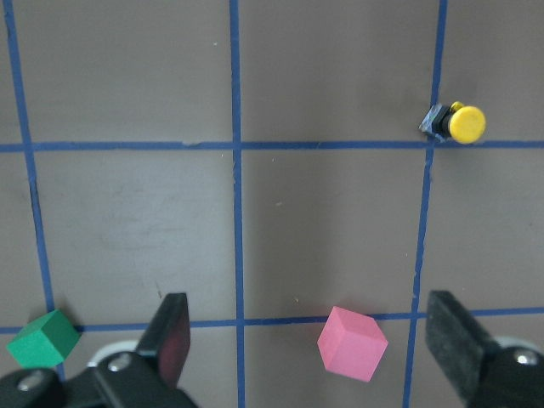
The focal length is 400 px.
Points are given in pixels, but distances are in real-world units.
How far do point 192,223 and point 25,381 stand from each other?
15.96 inches

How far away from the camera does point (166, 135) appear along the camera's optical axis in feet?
1.529

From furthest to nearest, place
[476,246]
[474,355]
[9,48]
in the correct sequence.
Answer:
[476,246], [9,48], [474,355]

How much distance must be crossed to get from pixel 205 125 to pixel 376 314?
1.105 feet

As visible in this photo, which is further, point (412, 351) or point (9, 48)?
point (412, 351)

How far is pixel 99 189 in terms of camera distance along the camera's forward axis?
47.4 cm

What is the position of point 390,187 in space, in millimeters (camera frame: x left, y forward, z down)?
(-141, 504, -19)

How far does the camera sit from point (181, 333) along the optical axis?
0.439 ft

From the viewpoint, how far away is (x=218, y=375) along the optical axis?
545mm

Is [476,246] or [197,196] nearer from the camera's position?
[197,196]

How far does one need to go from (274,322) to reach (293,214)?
0.152 meters

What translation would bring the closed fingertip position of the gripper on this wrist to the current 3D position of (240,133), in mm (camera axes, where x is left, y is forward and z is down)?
(58, 314, -121)

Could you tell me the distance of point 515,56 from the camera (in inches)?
18.88

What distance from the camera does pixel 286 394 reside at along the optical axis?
562 mm

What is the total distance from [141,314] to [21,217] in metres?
0.187

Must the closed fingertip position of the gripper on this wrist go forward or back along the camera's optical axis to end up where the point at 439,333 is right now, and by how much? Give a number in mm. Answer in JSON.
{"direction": "back", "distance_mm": 27}

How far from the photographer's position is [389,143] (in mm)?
491

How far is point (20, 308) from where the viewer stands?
50.0 centimetres

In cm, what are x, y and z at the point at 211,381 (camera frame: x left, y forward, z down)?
(9.3, 54.7, 24.6)

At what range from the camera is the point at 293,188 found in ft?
1.619

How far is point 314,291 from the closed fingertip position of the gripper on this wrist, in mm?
379

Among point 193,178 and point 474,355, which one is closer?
point 474,355

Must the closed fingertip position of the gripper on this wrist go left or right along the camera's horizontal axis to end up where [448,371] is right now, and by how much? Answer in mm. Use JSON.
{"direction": "right", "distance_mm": 42}

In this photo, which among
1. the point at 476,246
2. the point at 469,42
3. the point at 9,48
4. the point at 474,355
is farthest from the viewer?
the point at 476,246

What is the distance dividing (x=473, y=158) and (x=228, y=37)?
13.19 inches

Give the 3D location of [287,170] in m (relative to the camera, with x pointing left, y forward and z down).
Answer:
(-0.011, 0.488, -0.040)

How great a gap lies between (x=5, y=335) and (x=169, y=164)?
1.015 ft
